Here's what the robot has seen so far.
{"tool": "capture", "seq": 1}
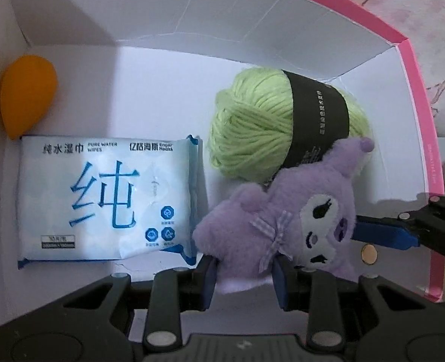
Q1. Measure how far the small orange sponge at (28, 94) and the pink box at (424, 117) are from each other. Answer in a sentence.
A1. The vector from the small orange sponge at (28, 94) to the pink box at (424, 117) has a length of 268 mm.

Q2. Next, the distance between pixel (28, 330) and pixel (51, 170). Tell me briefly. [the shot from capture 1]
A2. The Euclidean distance from pixel (28, 330) to pixel (51, 170) measures 115 mm.

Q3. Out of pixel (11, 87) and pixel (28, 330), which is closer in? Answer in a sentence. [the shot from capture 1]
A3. Weighing pixel (11, 87) against pixel (28, 330) for camera distance, the nearer is pixel (28, 330).

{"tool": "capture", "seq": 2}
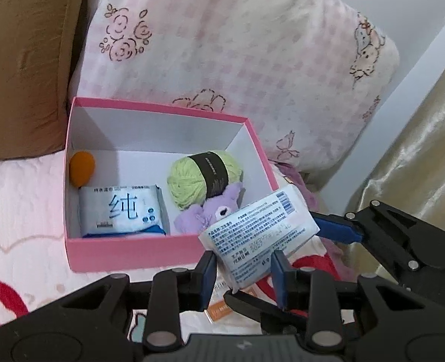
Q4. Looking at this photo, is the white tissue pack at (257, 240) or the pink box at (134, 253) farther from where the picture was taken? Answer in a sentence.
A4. Between the white tissue pack at (257, 240) and the pink box at (134, 253), the more distant from the lens is the pink box.

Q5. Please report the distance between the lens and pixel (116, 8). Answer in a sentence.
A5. In this image, the depth of pixel (116, 8) is roughly 288 mm.

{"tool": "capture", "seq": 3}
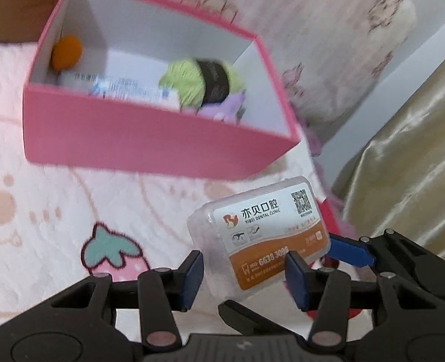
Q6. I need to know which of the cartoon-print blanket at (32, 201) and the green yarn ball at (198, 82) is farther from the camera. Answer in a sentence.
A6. Seen from the camera, of the cartoon-print blanket at (32, 201) and the green yarn ball at (198, 82) the further one is the green yarn ball.

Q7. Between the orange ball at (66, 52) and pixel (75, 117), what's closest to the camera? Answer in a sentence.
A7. Of the orange ball at (66, 52) and pixel (75, 117), the shallower in depth is pixel (75, 117).

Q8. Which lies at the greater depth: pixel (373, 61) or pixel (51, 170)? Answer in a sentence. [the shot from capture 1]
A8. As for pixel (373, 61) and pixel (51, 170), the farther away is pixel (373, 61).

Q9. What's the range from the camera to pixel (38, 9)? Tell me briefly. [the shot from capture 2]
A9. Pixel (38, 9) has a depth from the camera of 231 mm.

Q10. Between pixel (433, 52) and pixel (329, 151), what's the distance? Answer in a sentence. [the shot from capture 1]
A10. Measured in 3D, the distance from pixel (433, 52) to pixel (329, 151) is 173 mm.

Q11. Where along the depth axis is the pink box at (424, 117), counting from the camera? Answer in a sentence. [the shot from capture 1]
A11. The estimated depth of the pink box at (424, 117) from the camera is 164 mm.

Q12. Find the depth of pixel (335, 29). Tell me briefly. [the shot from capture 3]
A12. Pixel (335, 29) is at a depth of 418 mm.

